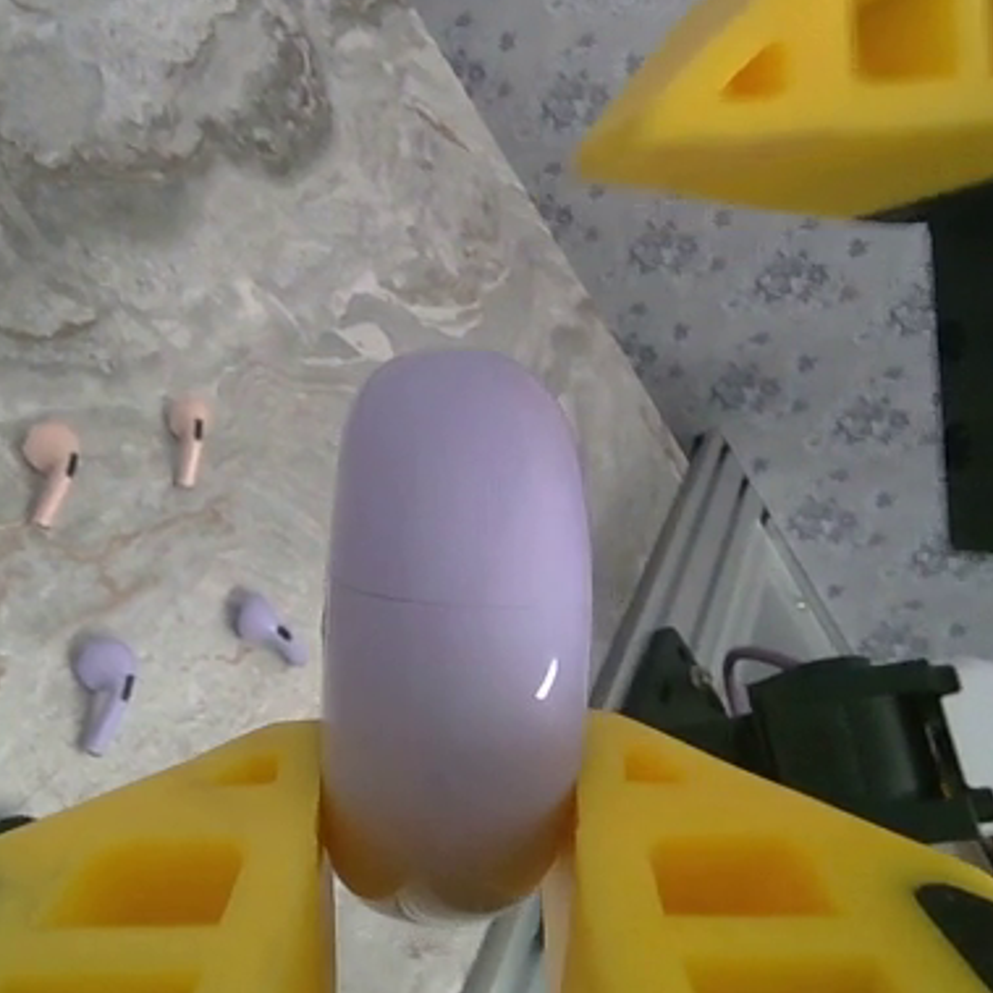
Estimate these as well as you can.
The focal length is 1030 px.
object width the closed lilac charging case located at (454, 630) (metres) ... 0.019
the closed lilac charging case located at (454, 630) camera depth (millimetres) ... 66
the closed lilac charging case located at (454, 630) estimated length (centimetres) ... 4.0
